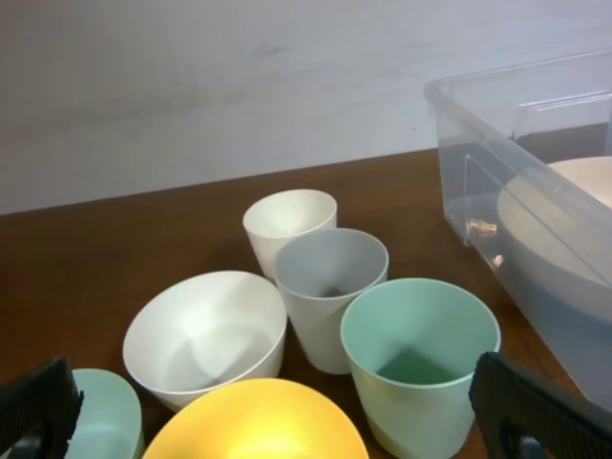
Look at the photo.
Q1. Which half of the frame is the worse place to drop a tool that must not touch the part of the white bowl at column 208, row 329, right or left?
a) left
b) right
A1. a

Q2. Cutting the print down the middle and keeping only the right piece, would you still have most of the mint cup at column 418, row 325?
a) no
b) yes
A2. b

